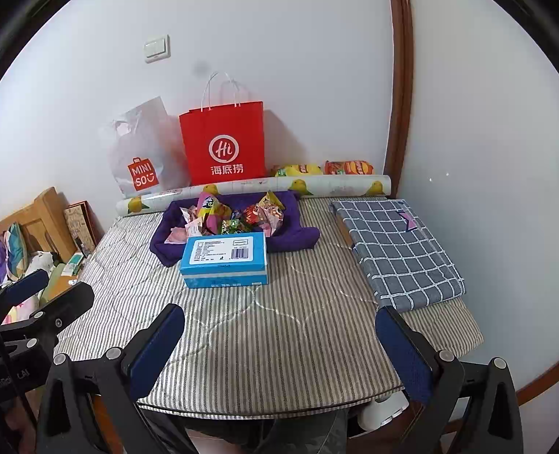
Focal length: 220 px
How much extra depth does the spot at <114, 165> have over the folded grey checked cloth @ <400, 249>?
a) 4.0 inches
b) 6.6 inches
a
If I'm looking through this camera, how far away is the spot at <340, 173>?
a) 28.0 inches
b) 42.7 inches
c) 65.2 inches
a
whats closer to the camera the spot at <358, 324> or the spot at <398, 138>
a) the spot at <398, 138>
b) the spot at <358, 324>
b
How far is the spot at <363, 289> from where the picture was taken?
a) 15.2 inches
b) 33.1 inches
a
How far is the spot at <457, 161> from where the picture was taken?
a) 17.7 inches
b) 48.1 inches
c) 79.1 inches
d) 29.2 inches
a
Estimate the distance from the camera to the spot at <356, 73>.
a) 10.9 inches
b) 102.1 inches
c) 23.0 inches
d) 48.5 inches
c
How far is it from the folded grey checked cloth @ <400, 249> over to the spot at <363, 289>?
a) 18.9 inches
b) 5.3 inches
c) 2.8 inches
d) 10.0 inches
b
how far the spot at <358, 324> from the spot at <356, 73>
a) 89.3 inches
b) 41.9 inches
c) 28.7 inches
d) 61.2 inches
c
